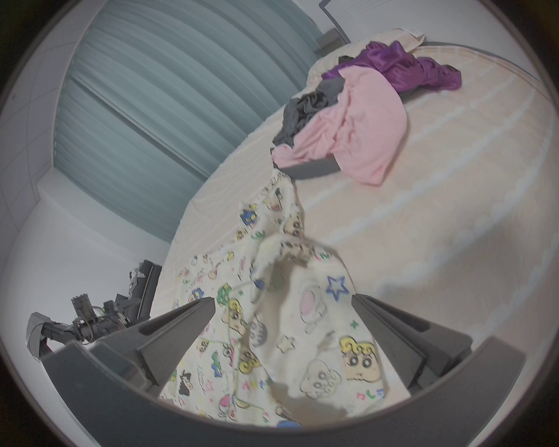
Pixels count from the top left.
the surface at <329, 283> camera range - 15.7cm
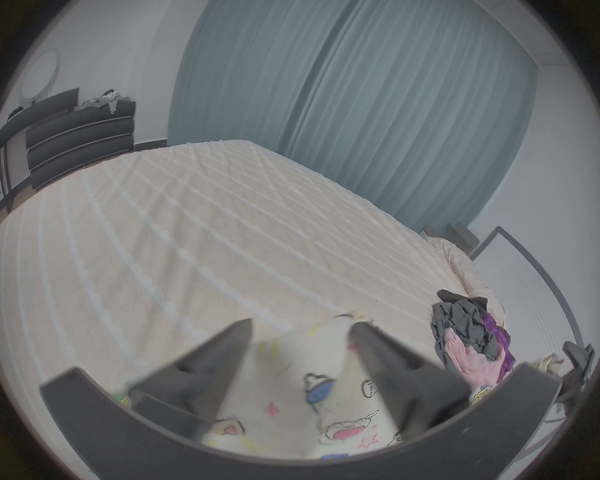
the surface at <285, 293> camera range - 26.2cm
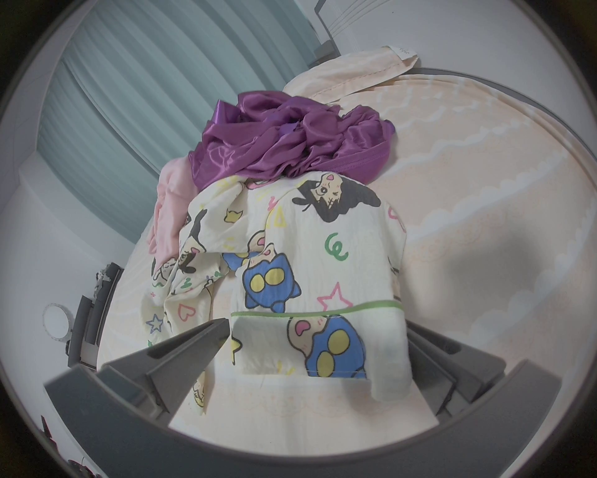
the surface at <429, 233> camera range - 9.0cm
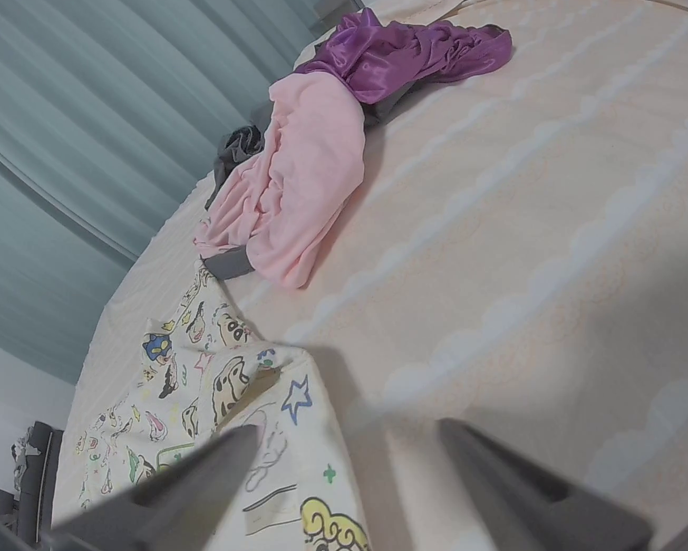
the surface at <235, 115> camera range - 120.4cm
